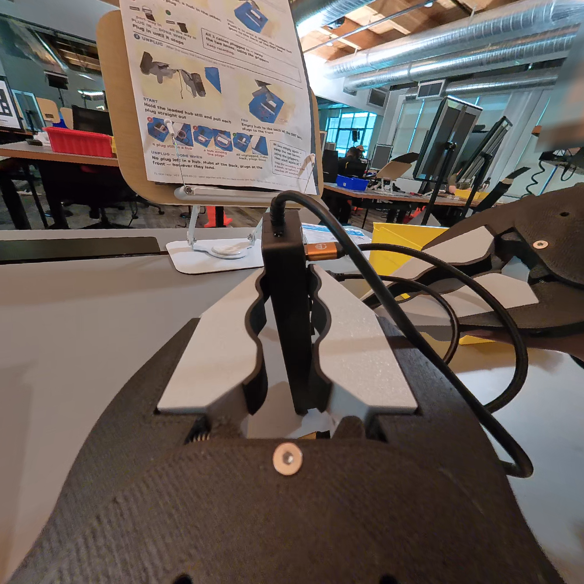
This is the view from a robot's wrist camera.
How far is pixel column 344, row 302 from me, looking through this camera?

around 10.2 cm

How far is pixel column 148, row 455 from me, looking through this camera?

around 5.4 cm

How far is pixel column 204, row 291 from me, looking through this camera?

around 38.4 cm

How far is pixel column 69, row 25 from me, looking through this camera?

around 447.8 cm

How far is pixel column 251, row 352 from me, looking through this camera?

around 7.9 cm

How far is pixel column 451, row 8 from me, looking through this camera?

around 415.1 cm

